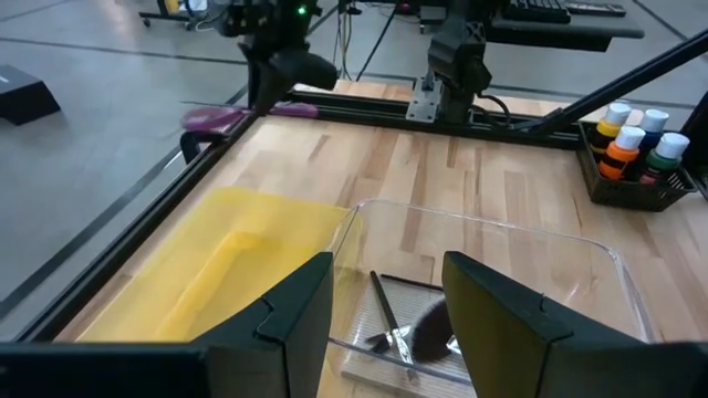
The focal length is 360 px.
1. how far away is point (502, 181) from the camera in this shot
54.0 cm.
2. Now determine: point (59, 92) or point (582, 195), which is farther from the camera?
Point (59, 92).
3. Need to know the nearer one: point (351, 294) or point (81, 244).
Point (351, 294).
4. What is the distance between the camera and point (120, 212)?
178.6 cm.
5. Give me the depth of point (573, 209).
49.3 cm.
